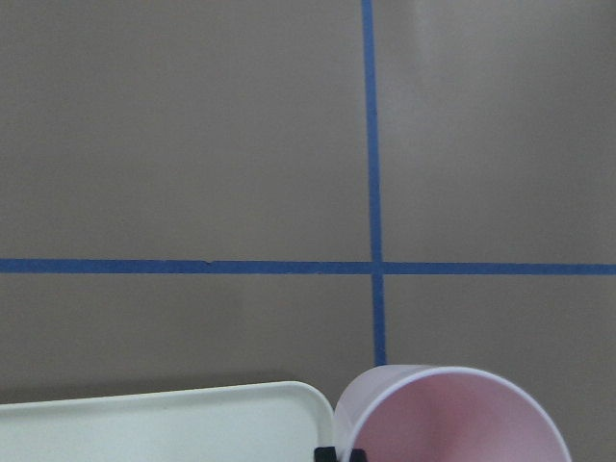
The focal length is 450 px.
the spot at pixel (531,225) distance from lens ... 404 mm
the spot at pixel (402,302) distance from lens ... 362 mm
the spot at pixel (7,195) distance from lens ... 312 mm
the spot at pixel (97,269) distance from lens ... 316 mm
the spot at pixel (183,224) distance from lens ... 335 mm
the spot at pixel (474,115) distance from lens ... 413 mm
